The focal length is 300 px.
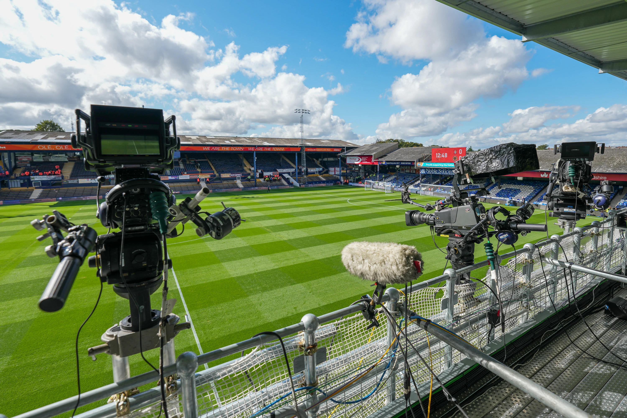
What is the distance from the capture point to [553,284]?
14.9 ft

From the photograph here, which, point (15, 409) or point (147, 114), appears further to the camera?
point (15, 409)

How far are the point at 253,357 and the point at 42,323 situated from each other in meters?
7.97

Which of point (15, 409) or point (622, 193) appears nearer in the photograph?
point (15, 409)

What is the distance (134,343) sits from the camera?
2049 millimetres

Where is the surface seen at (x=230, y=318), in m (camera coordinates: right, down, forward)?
(-2.04, 2.69, 7.33)

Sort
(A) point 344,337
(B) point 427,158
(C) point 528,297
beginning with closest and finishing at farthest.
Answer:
(A) point 344,337, (C) point 528,297, (B) point 427,158

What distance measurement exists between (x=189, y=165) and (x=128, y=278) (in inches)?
1745

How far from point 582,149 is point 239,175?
3974 cm

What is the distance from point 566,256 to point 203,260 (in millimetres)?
10712

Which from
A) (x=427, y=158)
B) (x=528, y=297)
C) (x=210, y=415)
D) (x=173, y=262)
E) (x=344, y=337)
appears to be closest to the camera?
(x=210, y=415)

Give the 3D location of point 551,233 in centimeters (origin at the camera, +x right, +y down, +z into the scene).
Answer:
(1244, 128, 1553)

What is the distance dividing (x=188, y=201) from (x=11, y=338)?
7847mm

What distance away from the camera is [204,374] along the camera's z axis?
2090 mm

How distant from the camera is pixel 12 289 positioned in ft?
29.6

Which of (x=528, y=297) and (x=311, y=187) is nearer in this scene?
(x=528, y=297)

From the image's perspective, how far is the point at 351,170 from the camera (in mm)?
52562

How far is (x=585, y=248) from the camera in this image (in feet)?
21.0

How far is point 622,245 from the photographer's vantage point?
248 inches

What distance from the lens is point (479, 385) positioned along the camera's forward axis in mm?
3020

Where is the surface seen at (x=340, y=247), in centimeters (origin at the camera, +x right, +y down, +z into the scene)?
(115, 167, 1284)

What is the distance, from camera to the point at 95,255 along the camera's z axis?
212cm

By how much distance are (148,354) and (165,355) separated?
15.2ft
